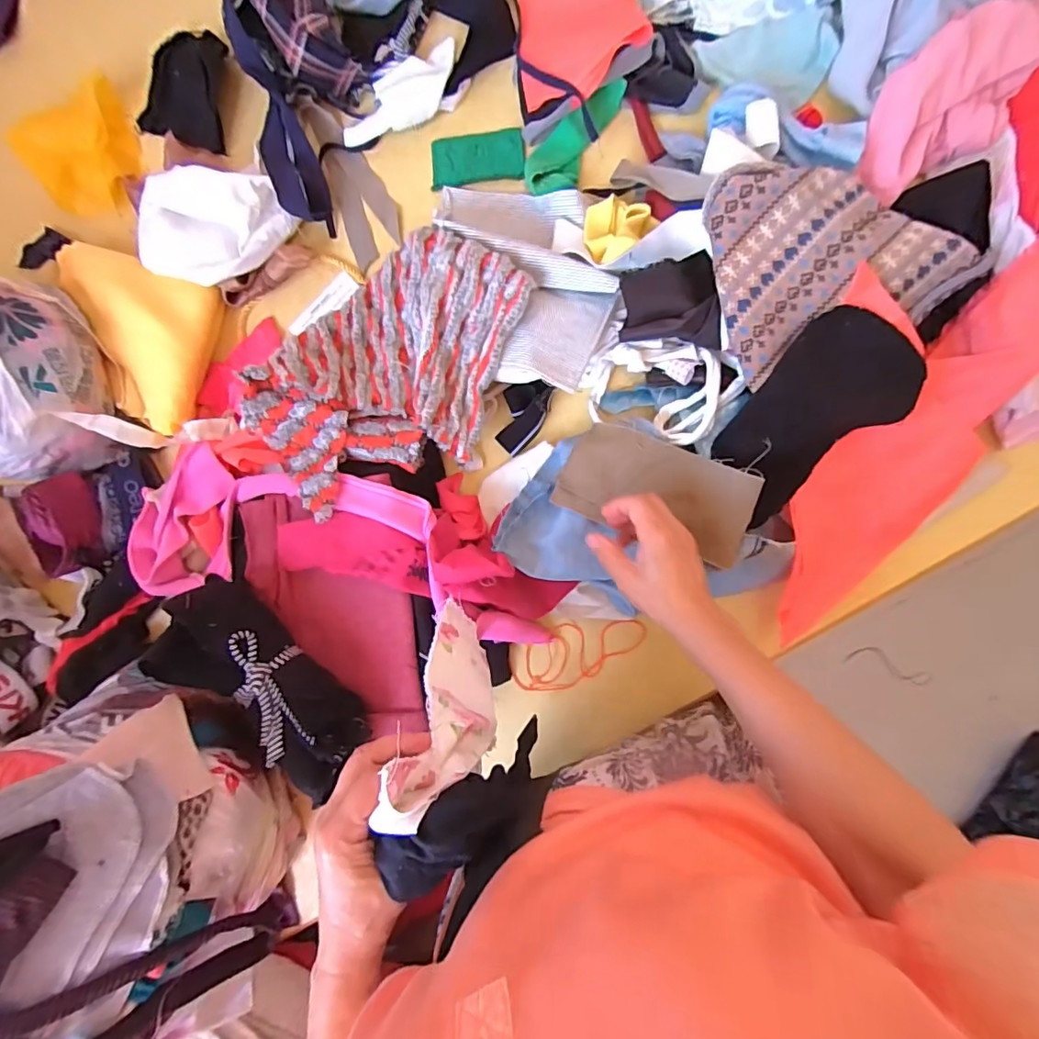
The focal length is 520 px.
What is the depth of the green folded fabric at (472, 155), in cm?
57.2
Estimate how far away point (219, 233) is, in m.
0.539
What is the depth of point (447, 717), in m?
0.372
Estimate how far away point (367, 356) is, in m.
0.447
